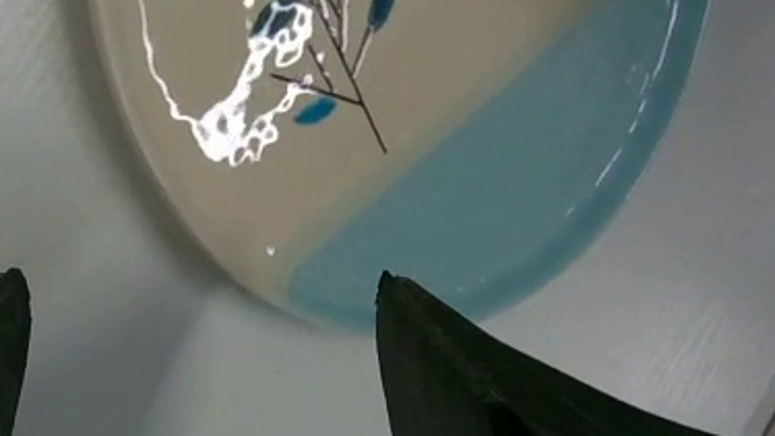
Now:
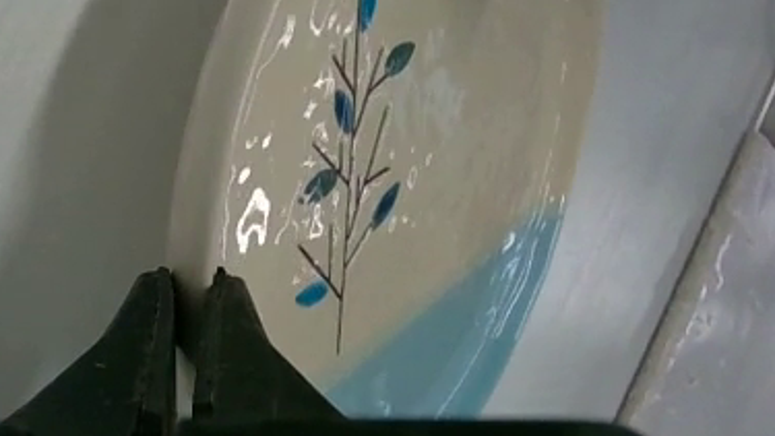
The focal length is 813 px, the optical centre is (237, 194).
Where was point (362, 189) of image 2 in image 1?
moved
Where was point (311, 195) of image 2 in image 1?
moved
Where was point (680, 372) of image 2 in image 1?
out of view
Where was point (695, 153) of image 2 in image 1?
out of view
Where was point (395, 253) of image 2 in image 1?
moved
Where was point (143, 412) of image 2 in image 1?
on the gripper
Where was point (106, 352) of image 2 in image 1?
on the gripper
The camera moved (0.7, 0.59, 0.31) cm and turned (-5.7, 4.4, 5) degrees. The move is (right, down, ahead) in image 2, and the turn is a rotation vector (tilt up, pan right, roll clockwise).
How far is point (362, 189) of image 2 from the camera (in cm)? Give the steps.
Same point in image 1: it moved, so can't triangulate
Depth ≈ 19.4 cm
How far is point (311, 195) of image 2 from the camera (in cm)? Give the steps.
Same point in image 1: it moved, so can't triangulate
Depth ≈ 18.1 cm
